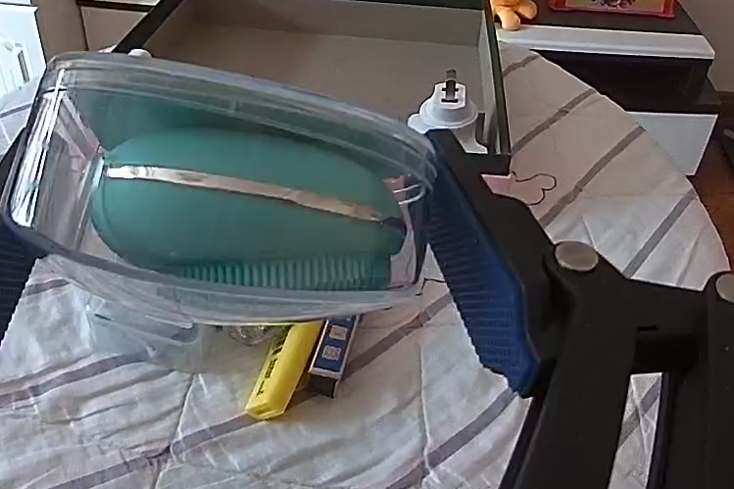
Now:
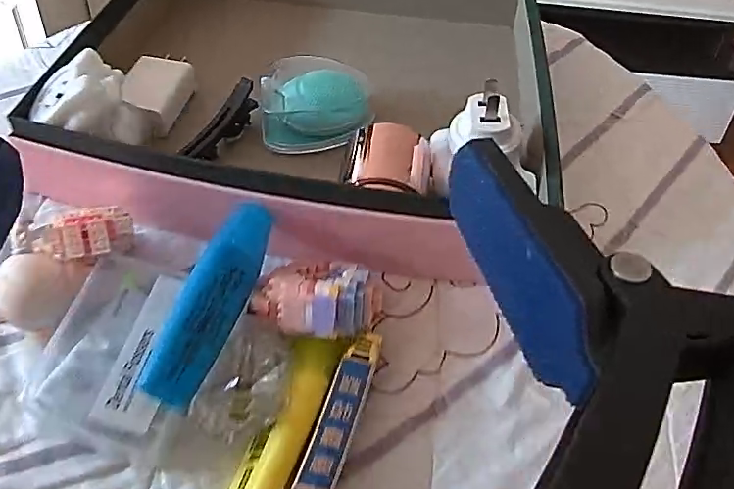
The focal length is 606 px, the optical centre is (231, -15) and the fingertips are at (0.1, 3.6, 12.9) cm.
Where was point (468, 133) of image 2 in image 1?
[431, 119]
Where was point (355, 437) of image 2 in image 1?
[356, 343]
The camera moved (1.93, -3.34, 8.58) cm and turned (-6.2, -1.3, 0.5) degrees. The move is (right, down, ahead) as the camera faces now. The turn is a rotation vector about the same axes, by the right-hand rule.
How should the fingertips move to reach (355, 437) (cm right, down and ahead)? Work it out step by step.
Same point in image 1: (356, 343)
Lens distortion: too large to triangulate
Depth ≈ 18.9 cm
Right of the camera ≈ 5.0 cm
Down from the camera ≈ 18.1 cm
Offset = (right, down, depth) − fingertips = (5.0, 18.1, 18.9) − (0.1, 3.6, 12.9) = (4.9, 14.5, 6.0) cm
Would the fingertips close on that exact spot? no
